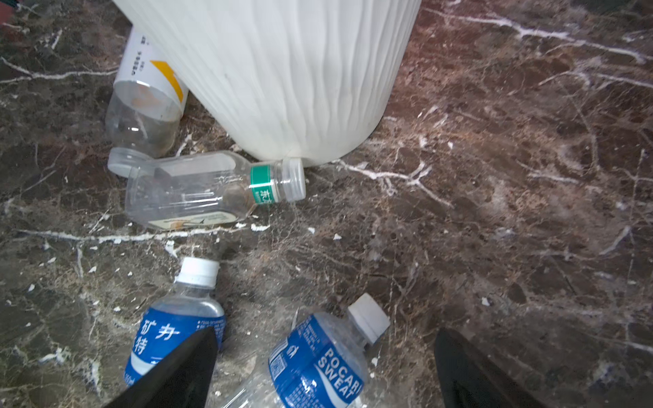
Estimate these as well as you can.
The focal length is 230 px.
- Give the horizontal offset in the image from the fingertips to the round cream-white ribbed plastic bin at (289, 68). (Unit: millimetres)
- 19 mm left.
- Along the line the hand is pointing, how far ahead of the fingertips does the round cream-white ribbed plastic bin lie?
A) 37 mm
B) 60 mm
C) 98 mm
- C) 98 mm
